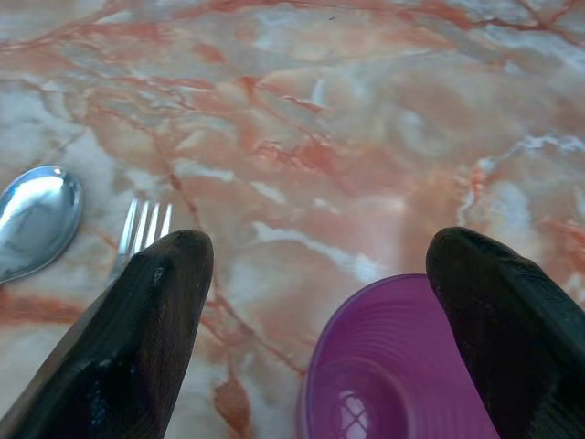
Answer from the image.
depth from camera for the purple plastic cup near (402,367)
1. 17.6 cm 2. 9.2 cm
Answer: 1.
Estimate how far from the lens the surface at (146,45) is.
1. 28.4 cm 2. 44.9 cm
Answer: 1.
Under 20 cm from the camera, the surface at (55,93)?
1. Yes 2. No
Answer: 2.
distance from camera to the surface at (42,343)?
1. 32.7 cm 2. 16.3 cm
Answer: 2.
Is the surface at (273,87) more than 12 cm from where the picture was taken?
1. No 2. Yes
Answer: 2.
